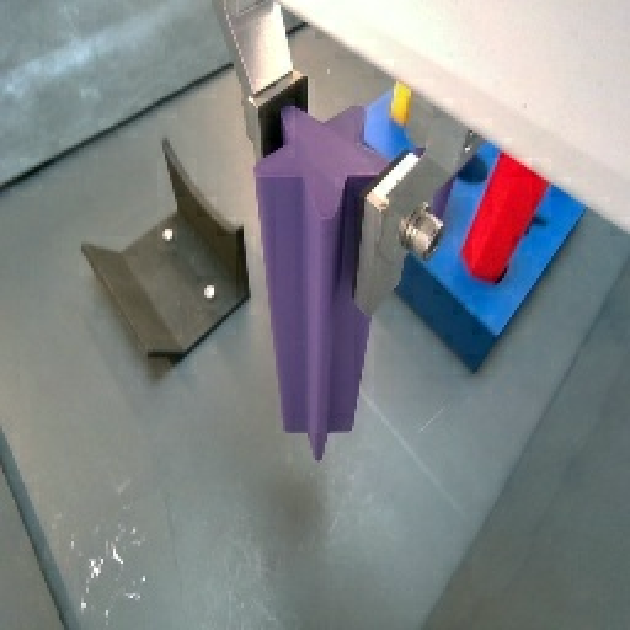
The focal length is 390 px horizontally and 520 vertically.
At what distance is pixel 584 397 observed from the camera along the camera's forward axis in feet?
1.04

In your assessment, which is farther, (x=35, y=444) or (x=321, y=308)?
(x=35, y=444)

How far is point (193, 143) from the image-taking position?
1.575 ft

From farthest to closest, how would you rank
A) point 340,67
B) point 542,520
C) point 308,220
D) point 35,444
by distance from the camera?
point 340,67 → point 35,444 → point 542,520 → point 308,220

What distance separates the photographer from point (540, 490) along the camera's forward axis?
0.28 metres

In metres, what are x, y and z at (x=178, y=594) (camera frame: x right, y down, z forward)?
(-0.092, 0.149, 0.270)

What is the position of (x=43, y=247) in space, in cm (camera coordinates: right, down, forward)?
(-28.0, -5.4, 40.2)

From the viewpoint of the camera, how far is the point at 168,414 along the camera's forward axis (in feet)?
1.07

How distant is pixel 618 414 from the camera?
289 millimetres

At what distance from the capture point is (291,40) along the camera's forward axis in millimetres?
591

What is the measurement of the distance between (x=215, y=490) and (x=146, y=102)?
1.299ft

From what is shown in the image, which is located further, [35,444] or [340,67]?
[340,67]

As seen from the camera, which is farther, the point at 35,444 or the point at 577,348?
the point at 577,348

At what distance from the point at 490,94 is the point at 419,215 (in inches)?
1.51

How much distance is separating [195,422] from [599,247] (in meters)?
0.45

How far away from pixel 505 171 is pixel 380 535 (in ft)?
0.74

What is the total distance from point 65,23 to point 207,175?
0.22 metres

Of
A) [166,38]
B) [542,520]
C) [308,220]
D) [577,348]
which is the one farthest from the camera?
[166,38]

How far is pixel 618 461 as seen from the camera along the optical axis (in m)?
0.26

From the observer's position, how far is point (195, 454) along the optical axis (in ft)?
1.03

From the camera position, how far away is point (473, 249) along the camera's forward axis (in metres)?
0.33

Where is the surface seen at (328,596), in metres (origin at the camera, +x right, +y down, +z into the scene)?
(0.015, 0.151, 0.273)

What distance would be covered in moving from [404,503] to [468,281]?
15.2cm
